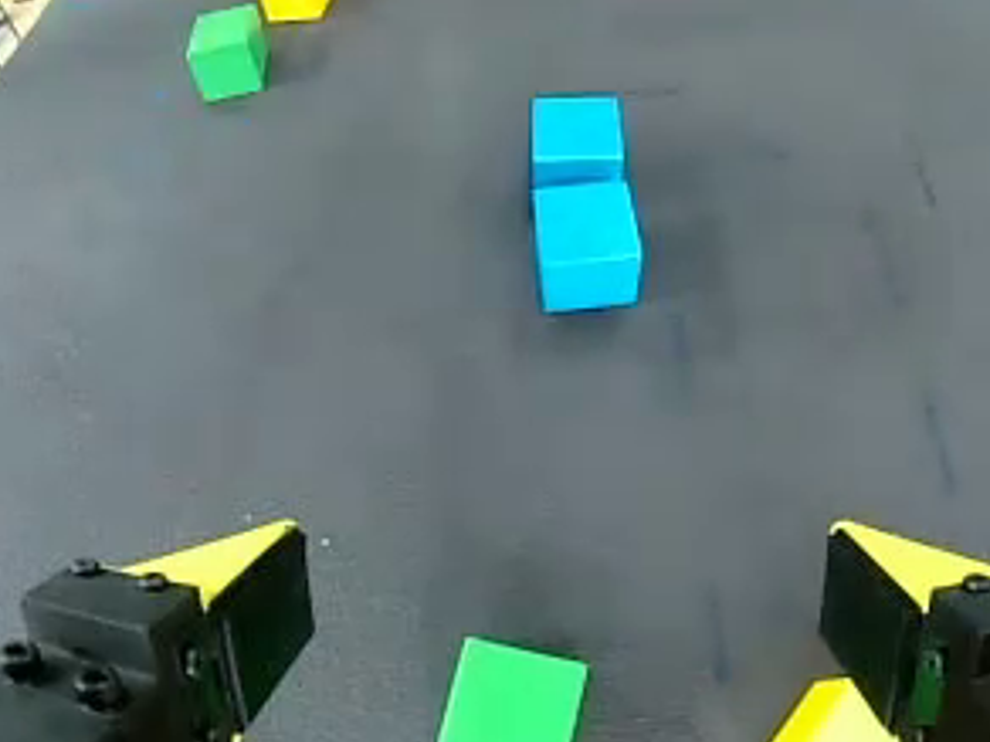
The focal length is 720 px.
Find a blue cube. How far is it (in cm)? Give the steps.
Location: (588, 242)
Edges: (583, 183), (595, 308)
Apparent size = √((595 - 583)² + (308 - 183)²) = 126 px
True size ≈ 4.0 cm
Distance = focal length · true size / apparent size = 720 · 4.0 / 126 = 22.9 cm
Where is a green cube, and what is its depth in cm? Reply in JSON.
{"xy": [513, 699], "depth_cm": 14.3}
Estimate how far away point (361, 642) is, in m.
0.175
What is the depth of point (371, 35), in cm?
31.7
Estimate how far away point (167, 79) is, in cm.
30.3
